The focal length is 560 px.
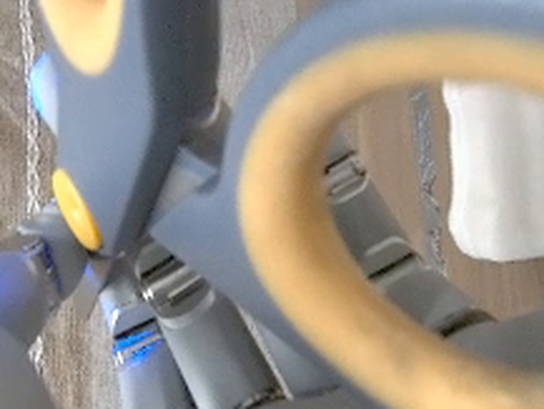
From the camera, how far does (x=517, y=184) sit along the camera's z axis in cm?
22.5

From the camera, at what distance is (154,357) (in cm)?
11.3

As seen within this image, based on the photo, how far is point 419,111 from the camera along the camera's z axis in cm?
32.9

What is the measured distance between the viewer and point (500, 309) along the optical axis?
24.8cm

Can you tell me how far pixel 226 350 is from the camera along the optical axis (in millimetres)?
106

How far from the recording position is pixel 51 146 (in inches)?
21.91

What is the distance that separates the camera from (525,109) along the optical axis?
22.1 centimetres
